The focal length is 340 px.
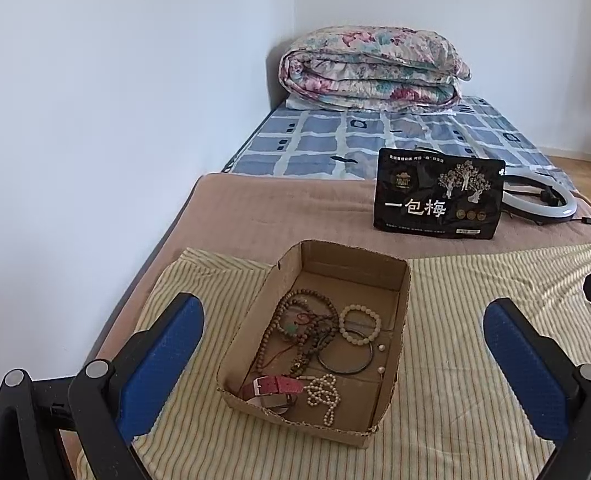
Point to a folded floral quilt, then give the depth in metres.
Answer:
[372,69], 1.136 metres

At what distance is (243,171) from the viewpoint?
858mm

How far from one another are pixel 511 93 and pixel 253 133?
1438 mm

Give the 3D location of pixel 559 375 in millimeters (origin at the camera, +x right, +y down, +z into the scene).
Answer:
(68, 39, 65)

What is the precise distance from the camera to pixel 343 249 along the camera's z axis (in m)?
0.482

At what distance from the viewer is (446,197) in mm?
555

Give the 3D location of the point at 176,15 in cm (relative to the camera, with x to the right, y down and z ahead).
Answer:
(-24.7, -42.1, 52.4)

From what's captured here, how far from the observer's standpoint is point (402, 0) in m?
1.301

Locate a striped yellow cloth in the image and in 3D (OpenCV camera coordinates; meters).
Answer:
(477,350), at (0.232, 0.153, 0.386)

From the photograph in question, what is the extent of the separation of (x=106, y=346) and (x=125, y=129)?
32.9 centimetres

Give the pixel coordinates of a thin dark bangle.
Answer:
[345,358]

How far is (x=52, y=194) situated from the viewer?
34.4cm

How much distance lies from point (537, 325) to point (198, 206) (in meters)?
0.655

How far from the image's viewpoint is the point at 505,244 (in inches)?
21.61

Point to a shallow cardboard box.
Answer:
[397,295]

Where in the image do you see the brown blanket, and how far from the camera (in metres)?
(284, 206), 0.684 metres

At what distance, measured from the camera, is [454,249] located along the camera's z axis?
1.817ft

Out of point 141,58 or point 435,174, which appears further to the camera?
point 435,174

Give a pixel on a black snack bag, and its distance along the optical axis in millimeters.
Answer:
(438, 198), 560 millimeters

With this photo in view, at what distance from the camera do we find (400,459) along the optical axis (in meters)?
0.294

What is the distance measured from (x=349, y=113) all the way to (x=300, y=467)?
1.186 metres

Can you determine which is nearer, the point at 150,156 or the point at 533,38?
the point at 150,156

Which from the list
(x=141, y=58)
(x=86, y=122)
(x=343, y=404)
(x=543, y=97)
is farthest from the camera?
(x=543, y=97)
